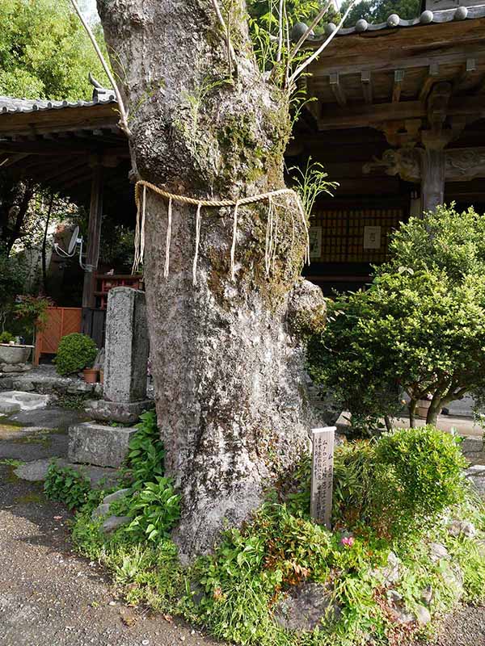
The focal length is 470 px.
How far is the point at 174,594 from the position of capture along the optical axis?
2.54m

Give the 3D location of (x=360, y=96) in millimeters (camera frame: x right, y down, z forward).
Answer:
(1501, -2895, 6020)

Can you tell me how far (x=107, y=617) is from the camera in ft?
7.89

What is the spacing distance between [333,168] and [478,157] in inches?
115

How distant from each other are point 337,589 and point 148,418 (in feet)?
6.14

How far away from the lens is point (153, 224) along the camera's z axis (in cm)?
320

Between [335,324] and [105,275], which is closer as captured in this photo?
[335,324]

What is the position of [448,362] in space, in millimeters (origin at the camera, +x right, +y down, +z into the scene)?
(1248, 238, 2859)

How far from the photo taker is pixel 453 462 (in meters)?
2.37

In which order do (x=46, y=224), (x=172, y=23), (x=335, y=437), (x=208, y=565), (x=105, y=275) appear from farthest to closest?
1. (x=46, y=224)
2. (x=105, y=275)
3. (x=335, y=437)
4. (x=172, y=23)
5. (x=208, y=565)

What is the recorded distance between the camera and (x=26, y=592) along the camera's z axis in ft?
8.48

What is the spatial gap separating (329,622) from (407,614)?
443mm

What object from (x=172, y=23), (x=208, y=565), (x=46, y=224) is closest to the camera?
(x=208, y=565)

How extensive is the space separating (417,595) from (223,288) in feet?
6.62

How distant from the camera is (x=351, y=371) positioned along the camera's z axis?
3.17 meters

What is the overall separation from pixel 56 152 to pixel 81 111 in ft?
6.15

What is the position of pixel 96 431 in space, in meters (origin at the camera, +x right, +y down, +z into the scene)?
(-1.30, 0.97, 4.21)

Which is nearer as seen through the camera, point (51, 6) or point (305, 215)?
point (305, 215)

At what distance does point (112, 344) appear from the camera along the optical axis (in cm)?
443

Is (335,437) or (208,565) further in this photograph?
(335,437)

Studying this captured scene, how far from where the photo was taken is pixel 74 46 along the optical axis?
14.8 meters

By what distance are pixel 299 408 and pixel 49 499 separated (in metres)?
2.27

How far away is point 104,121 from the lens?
24.2 ft
